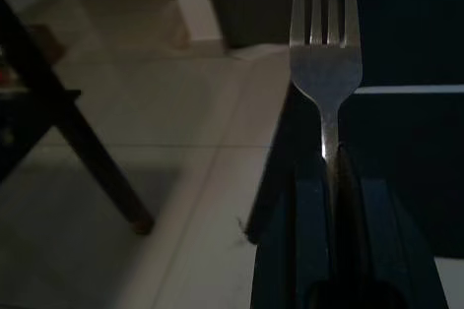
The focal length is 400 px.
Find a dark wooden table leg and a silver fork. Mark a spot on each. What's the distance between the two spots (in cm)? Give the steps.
Dark wooden table leg: at (24, 56), depth ≈ 68.8 cm
Silver fork: at (326, 69), depth ≈ 12.5 cm
Offset in the image plane ≈ 46.9 cm
Depth offset = 68.8 - 12.5 = 56.3 cm
Straight-line distance = √(offset in the image plane² + depth offset²) = √(46.9² + 56.3²) = 73.3 cm
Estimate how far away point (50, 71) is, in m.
0.740
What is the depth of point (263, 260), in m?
0.075
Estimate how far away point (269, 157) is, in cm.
112.9
